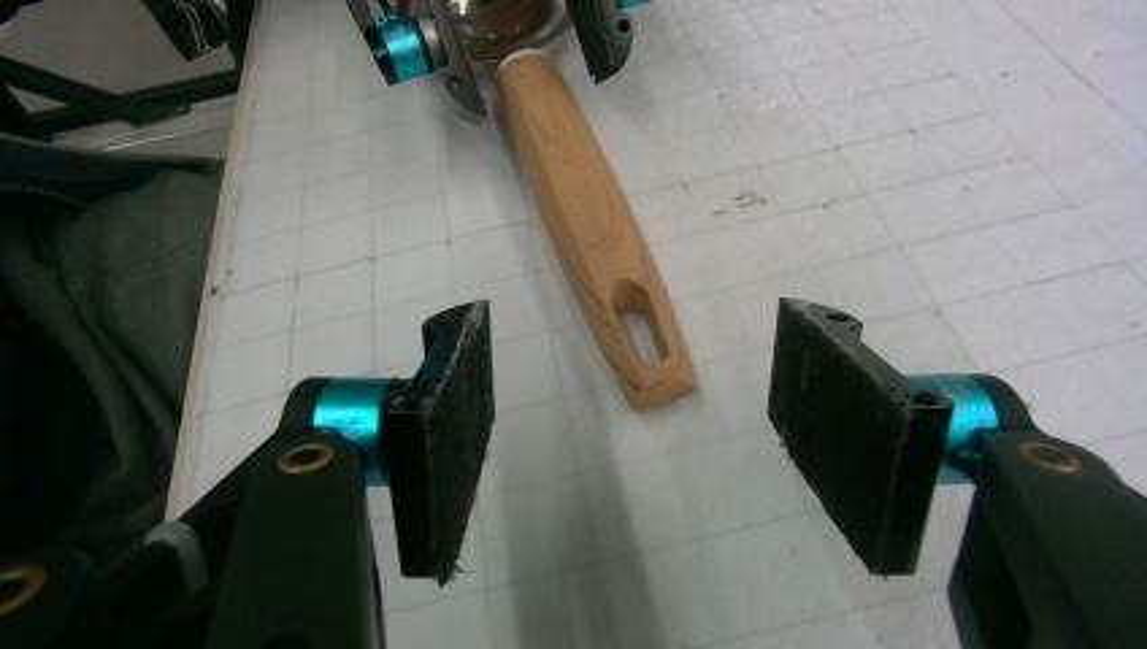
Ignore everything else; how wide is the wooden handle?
about 21 millimeters
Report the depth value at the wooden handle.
about 149 millimeters
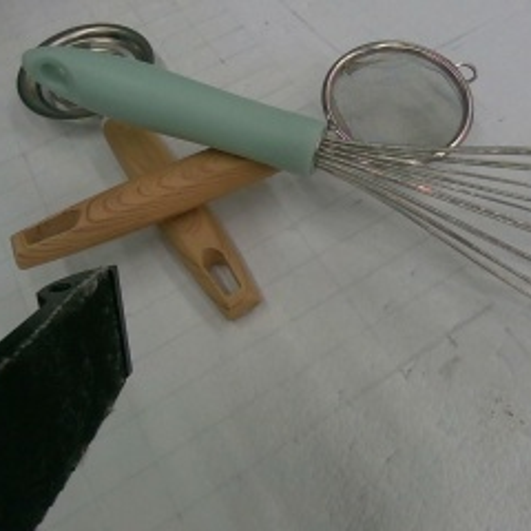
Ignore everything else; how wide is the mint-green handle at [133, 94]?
about 22 millimeters
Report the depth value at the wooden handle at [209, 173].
about 191 millimeters
